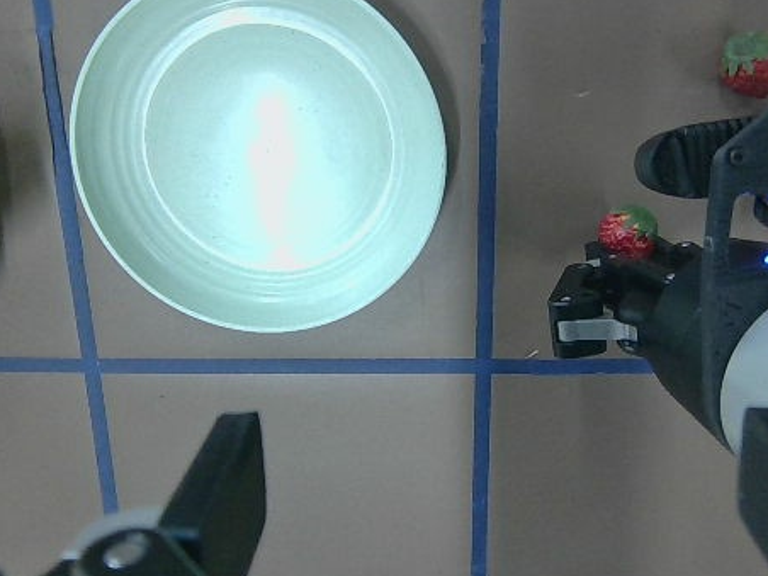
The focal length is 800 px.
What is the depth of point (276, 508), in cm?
51.6
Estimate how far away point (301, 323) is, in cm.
45.2
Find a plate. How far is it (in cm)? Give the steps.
Pixel: (257, 140)
Edges: (70, 146), (444, 146)
Size in the image = 444 − 70 = 374 px
Actual size ≈ 19.6 cm
Depth = focal length × actual size ÷ size in the image = 800 × 19.6 ÷ 374 = 41.9 cm
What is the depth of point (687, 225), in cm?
45.5
